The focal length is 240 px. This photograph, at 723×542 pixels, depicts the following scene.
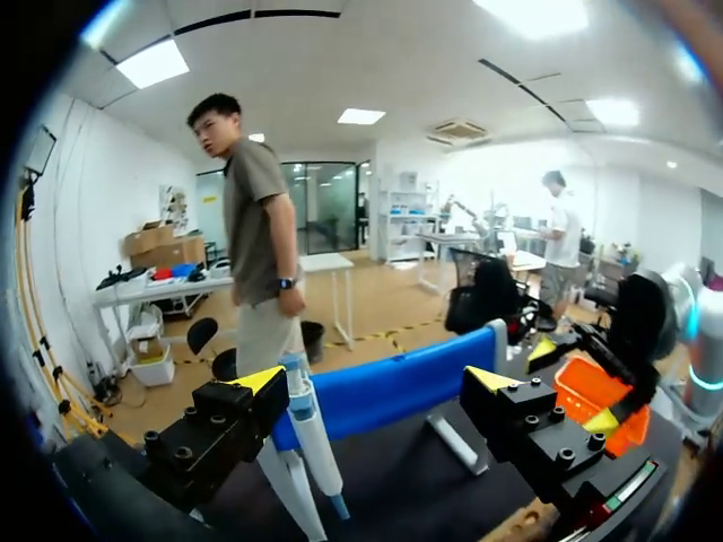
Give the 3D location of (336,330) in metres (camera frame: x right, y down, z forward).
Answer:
(-0.361, 0.469, 2.310)

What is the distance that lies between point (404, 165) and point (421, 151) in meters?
0.553

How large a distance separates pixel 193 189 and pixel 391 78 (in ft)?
15.349

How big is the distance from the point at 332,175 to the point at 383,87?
3439 millimetres

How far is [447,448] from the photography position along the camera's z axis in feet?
1.164

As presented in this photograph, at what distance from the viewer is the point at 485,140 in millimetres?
3608

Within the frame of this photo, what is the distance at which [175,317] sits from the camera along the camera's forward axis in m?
2.291

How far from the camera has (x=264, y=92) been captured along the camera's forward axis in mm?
1878

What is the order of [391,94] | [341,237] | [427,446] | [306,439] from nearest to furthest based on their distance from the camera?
[306,439] < [427,446] < [391,94] < [341,237]

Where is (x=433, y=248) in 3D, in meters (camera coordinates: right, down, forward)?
(1.310, -0.731, 5.076)

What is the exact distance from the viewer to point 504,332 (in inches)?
10.32

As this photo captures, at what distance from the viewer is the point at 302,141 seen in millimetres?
4123

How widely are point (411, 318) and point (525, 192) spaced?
4021 millimetres

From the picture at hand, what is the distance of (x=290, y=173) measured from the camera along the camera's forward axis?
4.947 meters

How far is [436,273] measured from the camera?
404.6 cm

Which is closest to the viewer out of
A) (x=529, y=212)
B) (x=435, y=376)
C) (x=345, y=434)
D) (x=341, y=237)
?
(x=345, y=434)

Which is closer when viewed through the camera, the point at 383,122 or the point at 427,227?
the point at 383,122

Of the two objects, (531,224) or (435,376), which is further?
(531,224)

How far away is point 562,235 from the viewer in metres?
1.500

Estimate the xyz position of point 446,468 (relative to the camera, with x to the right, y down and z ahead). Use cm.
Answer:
(13.0, 32.7, 31.5)

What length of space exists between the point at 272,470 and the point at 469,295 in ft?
4.751

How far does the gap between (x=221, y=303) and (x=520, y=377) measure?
11.100ft

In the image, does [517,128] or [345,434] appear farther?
[517,128]
